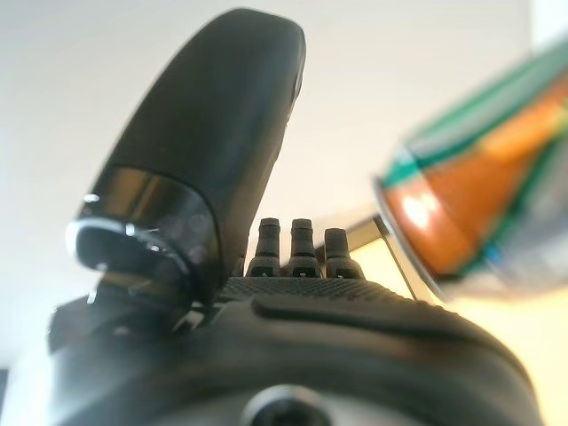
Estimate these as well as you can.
### Of the spot at <160, 217> and the spot at <412, 124>, which sits deeper in the scene? Return JSON.
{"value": "spot at <412, 124>"}

### i need the depth for the spot at <441, 101>
Use centimeters. Return JSON.
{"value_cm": 34.1}

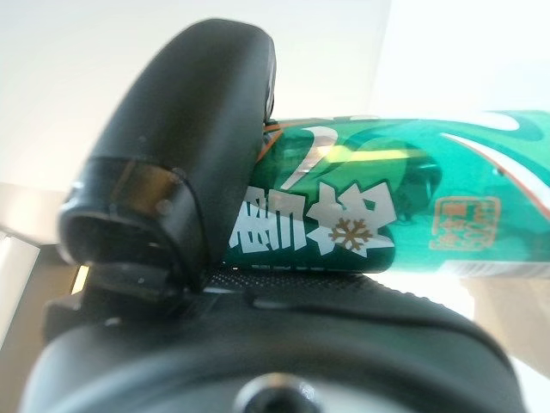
### i need the depth for the spot at <356, 180>
Use centimeters. Return JSON.
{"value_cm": 7.3}

